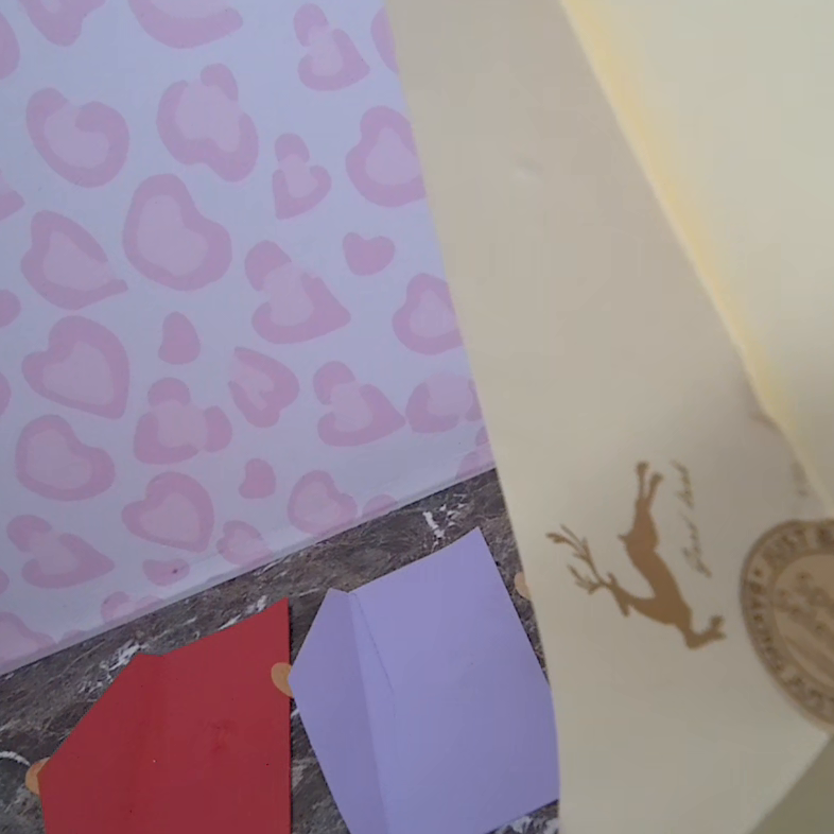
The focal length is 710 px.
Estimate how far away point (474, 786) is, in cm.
39.1
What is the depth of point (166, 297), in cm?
51.9
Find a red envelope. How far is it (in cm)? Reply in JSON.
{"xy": [166, 782], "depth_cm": 45.9}
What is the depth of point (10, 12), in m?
0.420
